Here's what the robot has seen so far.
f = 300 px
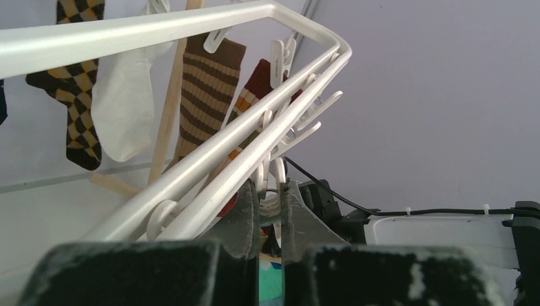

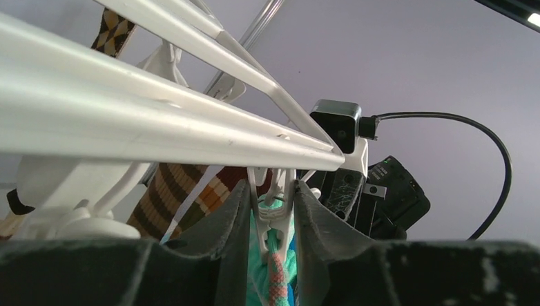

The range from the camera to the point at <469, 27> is 27 in.
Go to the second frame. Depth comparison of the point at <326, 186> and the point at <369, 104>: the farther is the point at <369, 104>.
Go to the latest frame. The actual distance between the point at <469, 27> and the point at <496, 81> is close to 6 in.
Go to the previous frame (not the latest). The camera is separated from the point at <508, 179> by 23 in.
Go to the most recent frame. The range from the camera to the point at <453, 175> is 27 in.
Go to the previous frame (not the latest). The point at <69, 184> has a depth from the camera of 26 in.
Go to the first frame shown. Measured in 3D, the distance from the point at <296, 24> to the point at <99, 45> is 7 in.
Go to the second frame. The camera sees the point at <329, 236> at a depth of 3 in.
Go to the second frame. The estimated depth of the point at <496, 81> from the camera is 26 in.
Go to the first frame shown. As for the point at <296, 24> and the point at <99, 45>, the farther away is the point at <296, 24>.
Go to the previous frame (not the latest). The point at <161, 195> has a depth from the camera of 4 in.
